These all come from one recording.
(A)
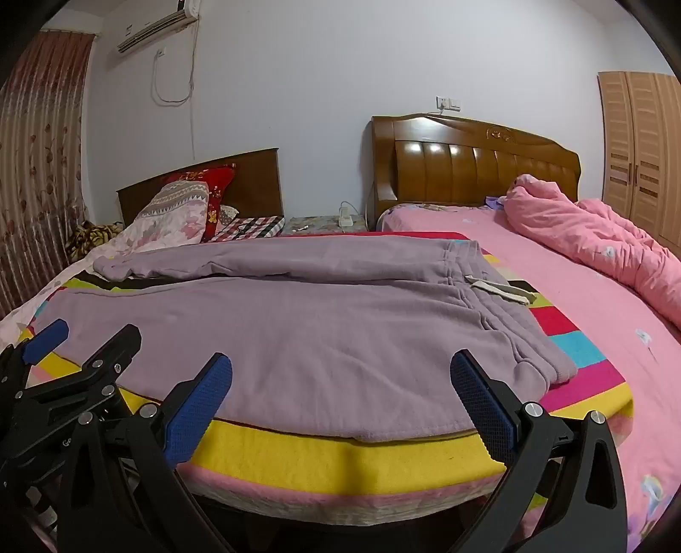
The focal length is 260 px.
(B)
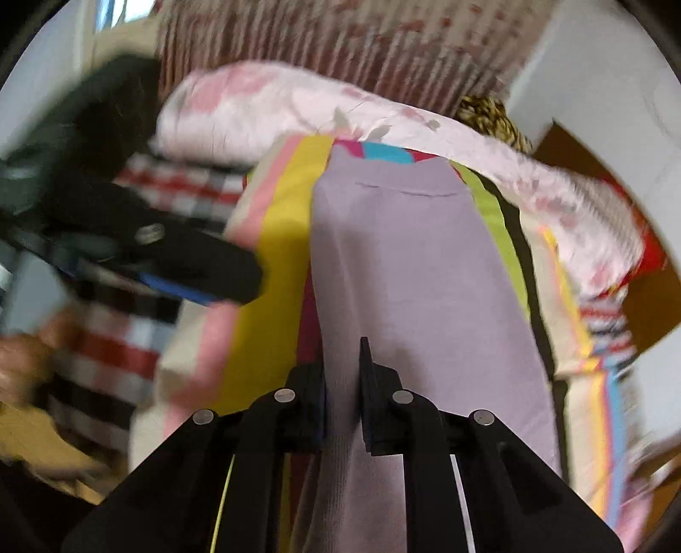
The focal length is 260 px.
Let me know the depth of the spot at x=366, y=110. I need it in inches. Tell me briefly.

The depth is 20.1 inches.

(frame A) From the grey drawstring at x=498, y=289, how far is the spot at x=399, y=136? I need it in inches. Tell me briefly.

Around 56.2 inches, point to point.

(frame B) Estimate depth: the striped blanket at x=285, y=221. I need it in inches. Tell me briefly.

8.0 inches, roughly.

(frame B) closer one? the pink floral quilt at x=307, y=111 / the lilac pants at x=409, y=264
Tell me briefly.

It's the lilac pants.

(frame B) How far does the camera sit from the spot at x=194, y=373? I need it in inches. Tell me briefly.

I'd estimate 4.9 inches.

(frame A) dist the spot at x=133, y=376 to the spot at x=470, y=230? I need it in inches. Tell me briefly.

Estimated: 45.4 inches.

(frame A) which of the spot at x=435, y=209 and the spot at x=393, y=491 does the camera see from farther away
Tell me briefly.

The spot at x=435, y=209 is further away.

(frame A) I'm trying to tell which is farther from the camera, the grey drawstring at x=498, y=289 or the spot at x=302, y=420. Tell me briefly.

The grey drawstring at x=498, y=289 lies farther out.

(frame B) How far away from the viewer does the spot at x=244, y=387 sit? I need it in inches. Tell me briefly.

Somewhere near 5.1 inches.

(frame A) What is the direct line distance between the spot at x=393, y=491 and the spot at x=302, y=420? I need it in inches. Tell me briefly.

About 3.5 inches, straight-line.

